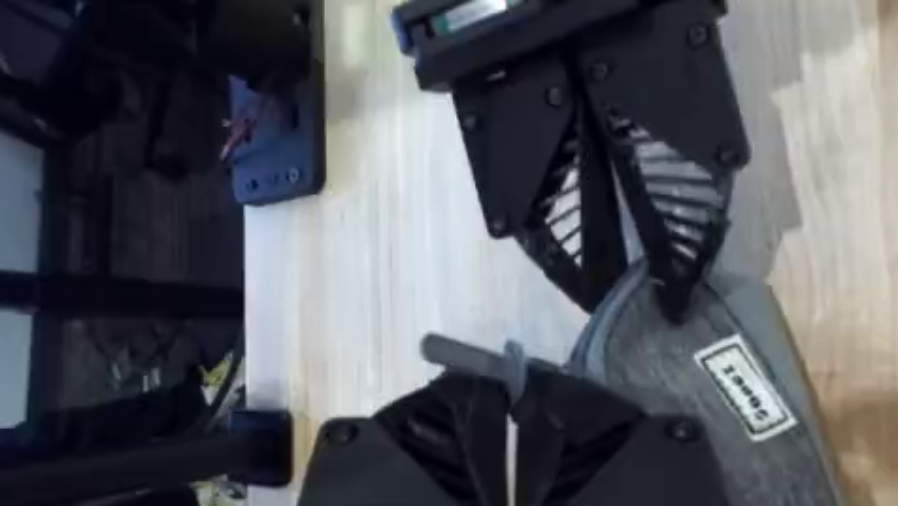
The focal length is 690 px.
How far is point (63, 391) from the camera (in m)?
2.092
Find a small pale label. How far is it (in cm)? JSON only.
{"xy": [727, 359], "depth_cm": 23.8}
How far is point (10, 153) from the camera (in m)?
2.058
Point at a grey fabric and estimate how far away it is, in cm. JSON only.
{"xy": [634, 354], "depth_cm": 23.5}
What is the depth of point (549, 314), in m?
0.330
